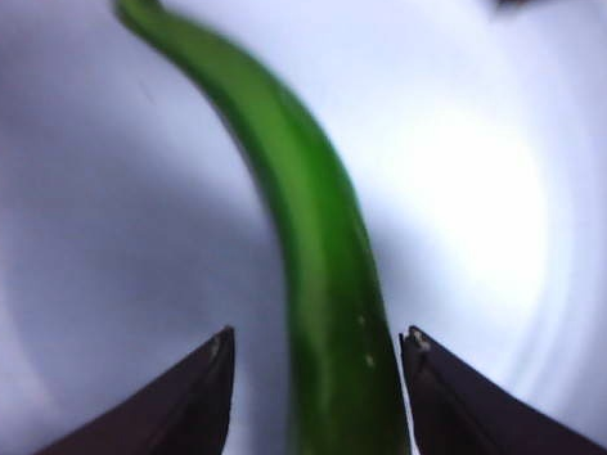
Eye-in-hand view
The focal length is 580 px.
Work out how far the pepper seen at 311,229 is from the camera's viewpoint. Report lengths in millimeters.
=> 163 millimeters
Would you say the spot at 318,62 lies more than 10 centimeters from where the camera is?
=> Yes
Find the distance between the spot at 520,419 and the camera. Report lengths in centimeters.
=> 9 centimeters
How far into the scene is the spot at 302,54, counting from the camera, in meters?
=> 0.19 meters
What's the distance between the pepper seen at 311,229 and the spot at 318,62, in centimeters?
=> 6 centimeters
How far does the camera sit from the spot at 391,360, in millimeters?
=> 147 millimeters
